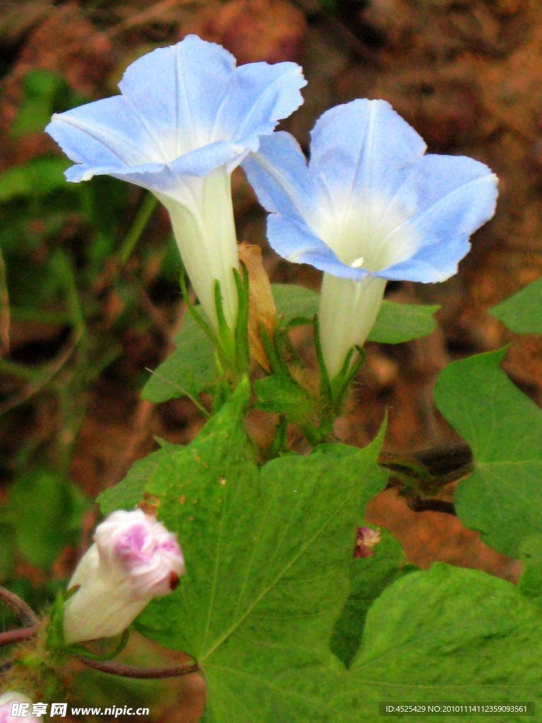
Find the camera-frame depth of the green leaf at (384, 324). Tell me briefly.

About 229 mm.

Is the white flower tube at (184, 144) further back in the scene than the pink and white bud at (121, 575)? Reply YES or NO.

YES

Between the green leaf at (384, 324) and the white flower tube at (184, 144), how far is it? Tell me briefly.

They're about 57 mm apart.

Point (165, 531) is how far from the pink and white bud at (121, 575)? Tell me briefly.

Looks like 9 mm.

